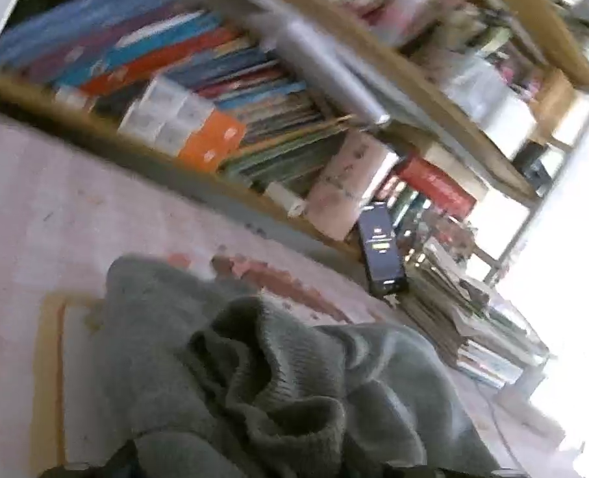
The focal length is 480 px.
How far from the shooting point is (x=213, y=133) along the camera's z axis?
2.055 feet

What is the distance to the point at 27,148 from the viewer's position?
1.431 feet

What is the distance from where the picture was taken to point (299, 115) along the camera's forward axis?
28.77 inches

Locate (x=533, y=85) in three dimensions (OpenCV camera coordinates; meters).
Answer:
(0.446, -0.301, 0.798)

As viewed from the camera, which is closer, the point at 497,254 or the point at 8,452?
the point at 8,452

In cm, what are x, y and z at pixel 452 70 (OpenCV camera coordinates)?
(24.5, -26.7, 69.3)

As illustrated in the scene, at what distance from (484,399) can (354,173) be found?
14.76 inches

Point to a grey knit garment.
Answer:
[273,385]

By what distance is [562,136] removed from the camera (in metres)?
0.901

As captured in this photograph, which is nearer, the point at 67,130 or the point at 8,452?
the point at 8,452

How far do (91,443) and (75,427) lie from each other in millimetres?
10

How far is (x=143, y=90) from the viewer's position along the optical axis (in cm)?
57.5

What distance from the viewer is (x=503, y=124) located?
2.487ft

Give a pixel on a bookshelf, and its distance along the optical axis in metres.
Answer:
[176, 74], 0.626 metres

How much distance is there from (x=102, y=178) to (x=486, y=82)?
588 mm

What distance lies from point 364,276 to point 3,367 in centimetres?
68.0

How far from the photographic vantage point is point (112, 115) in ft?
1.950

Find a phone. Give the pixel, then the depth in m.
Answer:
(380, 249), 0.794 m

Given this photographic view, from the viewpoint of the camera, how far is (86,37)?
0.557 m
